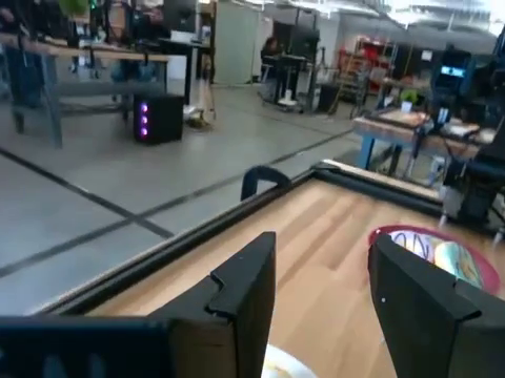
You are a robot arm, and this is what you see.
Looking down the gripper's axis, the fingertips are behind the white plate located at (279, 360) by 15 cm.
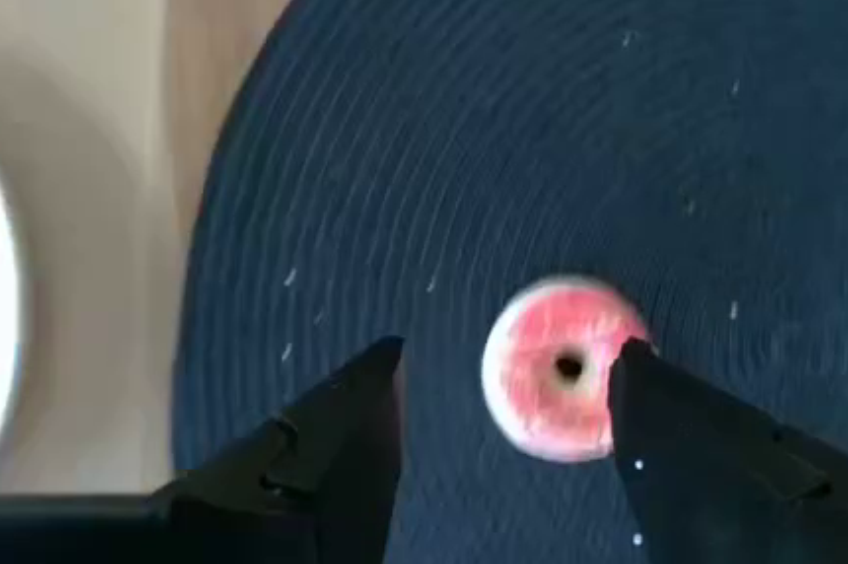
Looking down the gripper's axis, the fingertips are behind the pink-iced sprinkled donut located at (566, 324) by 4 cm.
